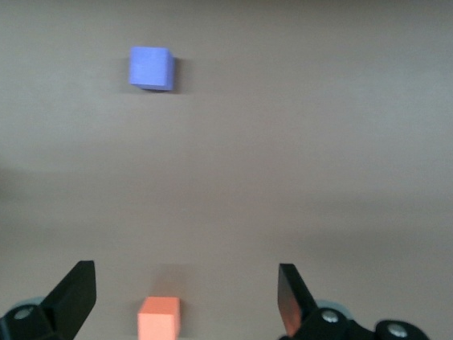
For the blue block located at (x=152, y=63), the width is 74 mm.
